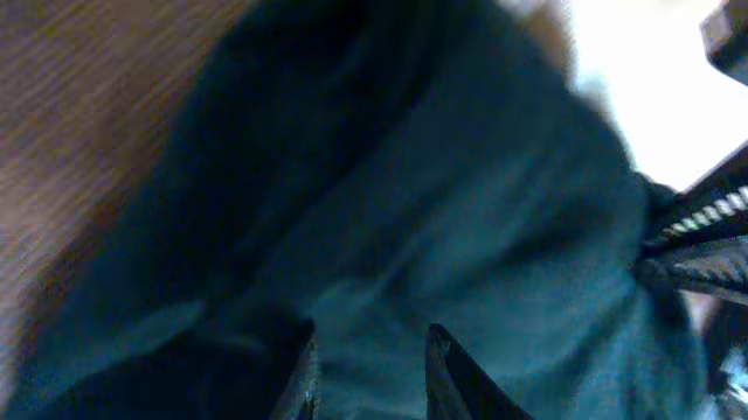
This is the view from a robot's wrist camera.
the fabric at 393,190 offset from fingertips	0.3 inches to the right, 0.9 inches up, 1.7 inches forward
